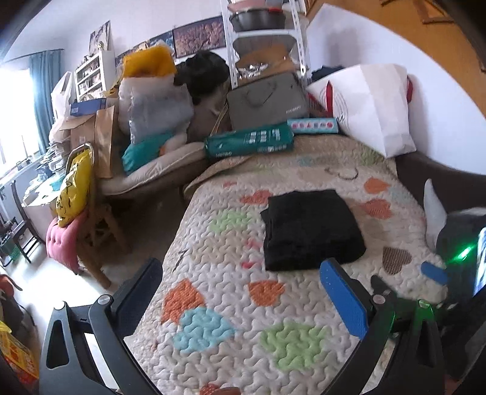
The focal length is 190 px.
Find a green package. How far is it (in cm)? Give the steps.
Position in the image: (274, 137)
Edges: (205, 149), (293, 134)
Apparent span = √((293 − 205)² + (149 − 134)²) = 89 px
Actual span ≈ 33.1 cm
Depth = focal length × actual span / apparent span = 190 × 33.1 / 89 = 70.7 cm
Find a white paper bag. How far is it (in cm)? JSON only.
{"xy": [367, 96], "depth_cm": 44.5}
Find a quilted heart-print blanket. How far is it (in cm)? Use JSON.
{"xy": [223, 321], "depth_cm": 24.5}
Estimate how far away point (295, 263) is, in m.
0.31
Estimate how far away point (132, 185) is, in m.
0.65
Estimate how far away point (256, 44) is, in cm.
87.5
